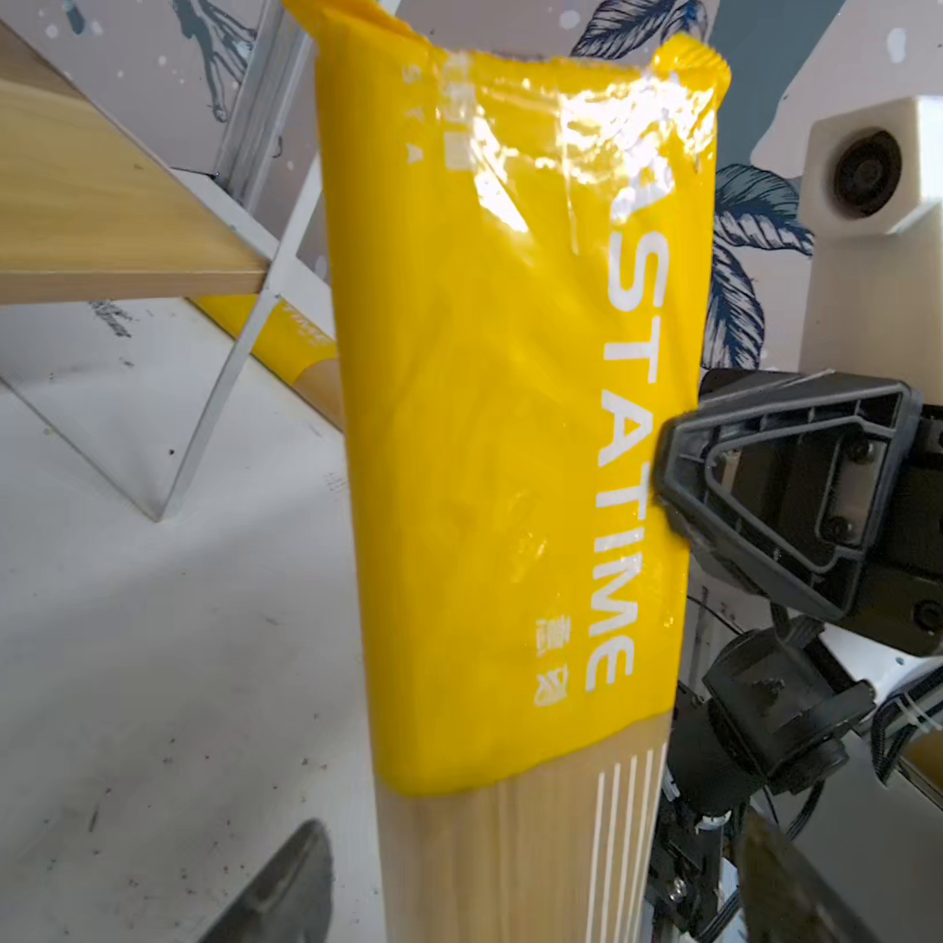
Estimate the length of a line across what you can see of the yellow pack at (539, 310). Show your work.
True span ≈ 13.5 cm
Edges: (511, 58), (588, 744)
Span in the image = √((588 − 511)² + (744 − 58)²) = 690 px
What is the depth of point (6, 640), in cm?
25.3
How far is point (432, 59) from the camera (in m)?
0.091
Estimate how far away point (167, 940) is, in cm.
21.9
